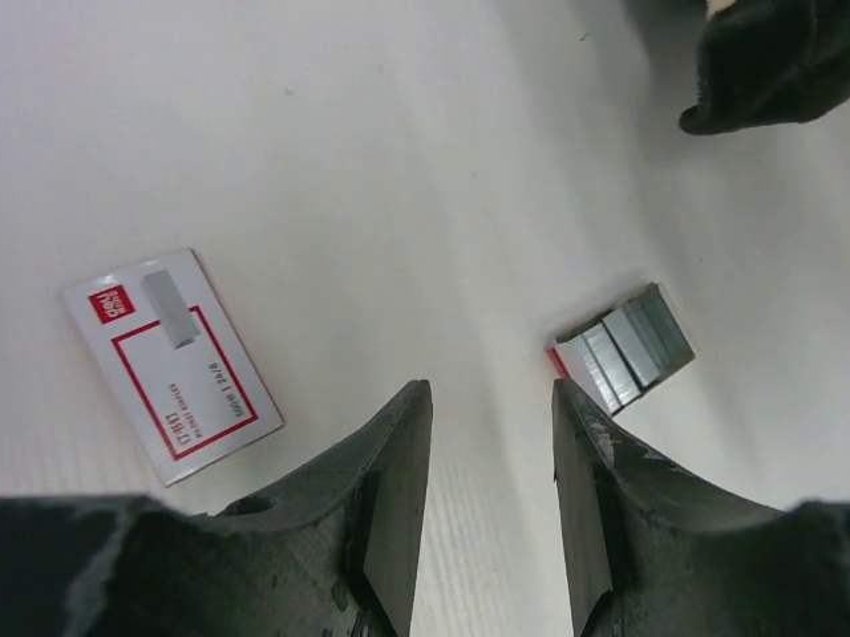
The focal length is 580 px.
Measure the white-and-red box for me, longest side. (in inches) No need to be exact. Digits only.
3
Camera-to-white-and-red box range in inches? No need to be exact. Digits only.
7
